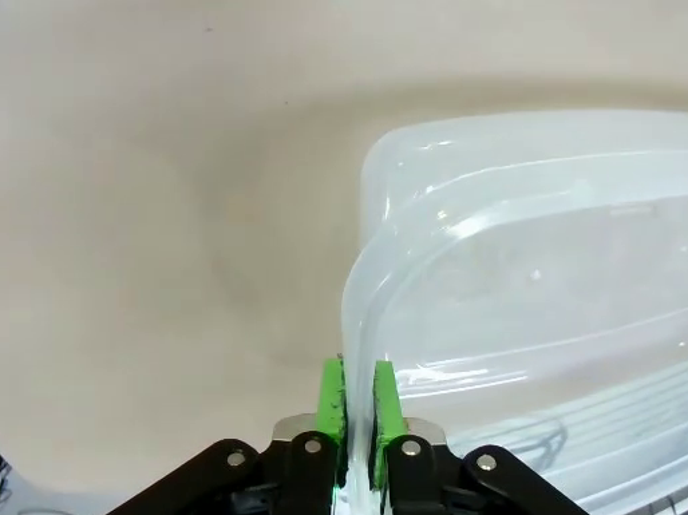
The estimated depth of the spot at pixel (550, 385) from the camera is 28.8 centimeters.
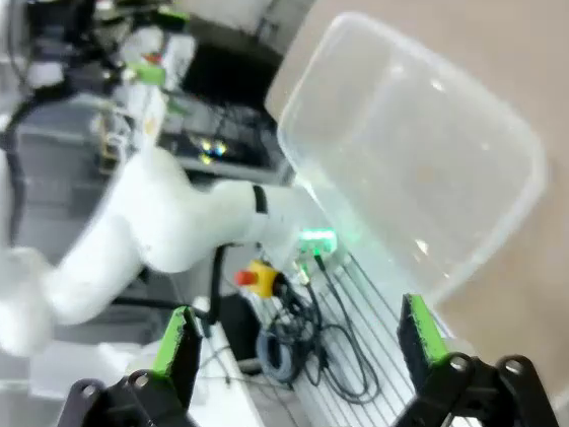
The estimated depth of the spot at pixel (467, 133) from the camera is 38.3 centimeters.
